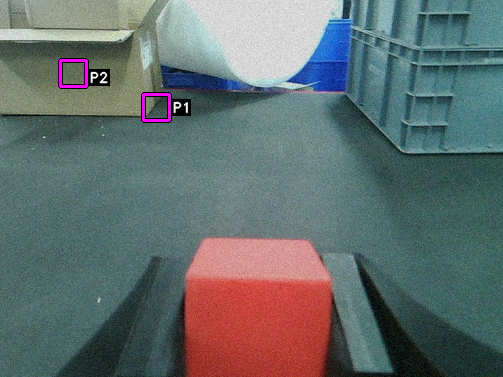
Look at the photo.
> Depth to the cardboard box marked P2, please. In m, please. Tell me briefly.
Roughly 1.115 meters.
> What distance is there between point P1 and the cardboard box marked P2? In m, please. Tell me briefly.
The distance is about 0.252 meters.
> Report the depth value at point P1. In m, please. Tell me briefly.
The depth is 1.255 meters.
